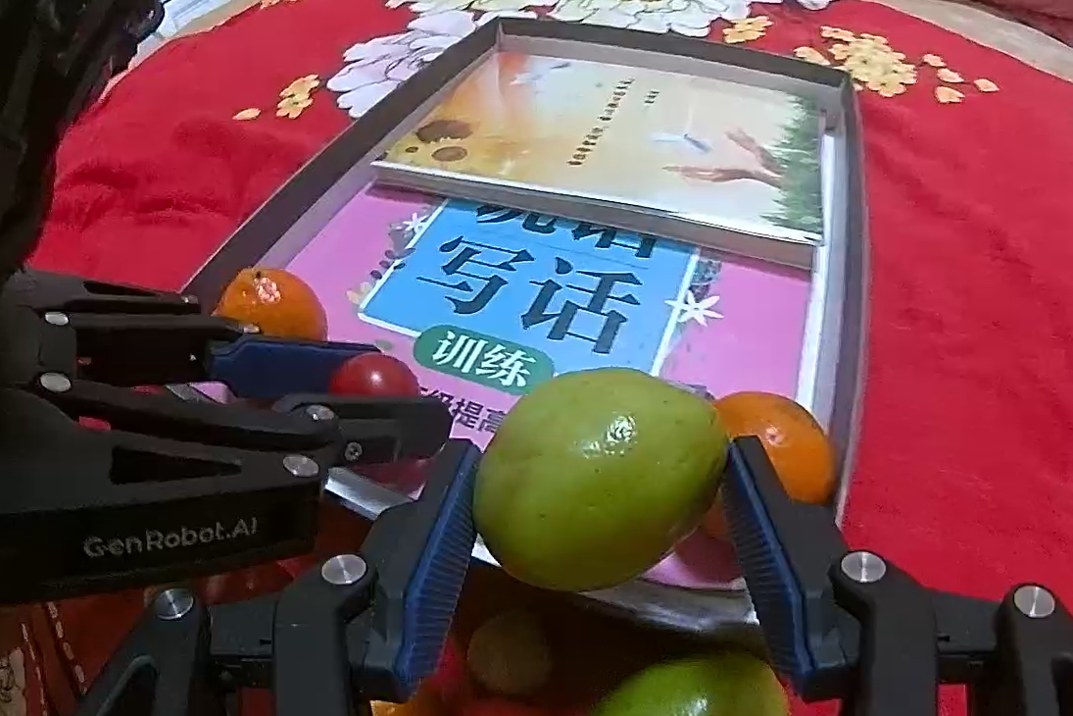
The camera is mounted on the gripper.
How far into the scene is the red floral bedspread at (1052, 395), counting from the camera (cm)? It's 18.2 centimeters away.
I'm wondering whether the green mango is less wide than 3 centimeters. no
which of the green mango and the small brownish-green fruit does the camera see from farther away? I'd go with the small brownish-green fruit.
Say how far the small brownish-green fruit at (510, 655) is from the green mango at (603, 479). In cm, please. Close to 6.8 centimeters.
